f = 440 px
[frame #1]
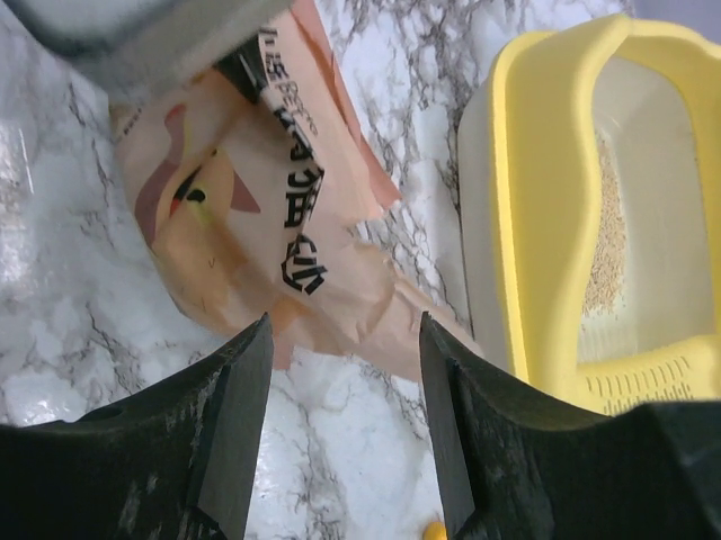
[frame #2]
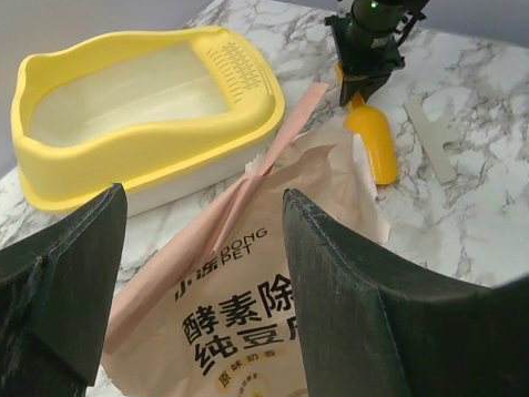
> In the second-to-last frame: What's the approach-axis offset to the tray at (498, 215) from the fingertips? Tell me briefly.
Roughly 16.9 cm ahead of the tips.
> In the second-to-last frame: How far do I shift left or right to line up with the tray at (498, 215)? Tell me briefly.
11.1 cm to the right to line up with the tray at (498, 215).
